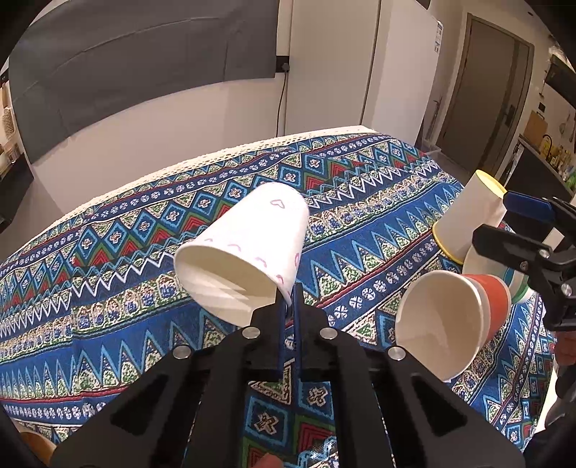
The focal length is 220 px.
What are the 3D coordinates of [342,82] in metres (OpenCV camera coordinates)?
(0.205, -0.563, 0.659)

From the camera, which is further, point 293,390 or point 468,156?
point 468,156

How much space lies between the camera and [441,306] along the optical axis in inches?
4.45

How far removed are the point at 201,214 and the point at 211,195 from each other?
0.030 metres

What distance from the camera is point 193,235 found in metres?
0.195

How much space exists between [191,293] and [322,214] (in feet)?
0.486

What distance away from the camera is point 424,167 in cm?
31.6

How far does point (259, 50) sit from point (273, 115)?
1.151 feet

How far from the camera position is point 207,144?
901mm

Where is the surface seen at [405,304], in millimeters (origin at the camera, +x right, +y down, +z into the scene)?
(86, 50, 138)

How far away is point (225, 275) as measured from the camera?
0.135m

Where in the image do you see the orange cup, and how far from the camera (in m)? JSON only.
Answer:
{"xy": [454, 317], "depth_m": 0.101}

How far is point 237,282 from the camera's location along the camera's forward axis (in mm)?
137

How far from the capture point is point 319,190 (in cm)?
25.4

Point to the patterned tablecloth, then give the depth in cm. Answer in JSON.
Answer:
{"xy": [144, 288], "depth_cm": 15.2}

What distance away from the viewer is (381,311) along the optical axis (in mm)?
156

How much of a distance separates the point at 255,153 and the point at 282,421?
1.014 ft

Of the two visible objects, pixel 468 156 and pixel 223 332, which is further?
pixel 468 156

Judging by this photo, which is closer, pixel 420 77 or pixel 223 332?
pixel 223 332
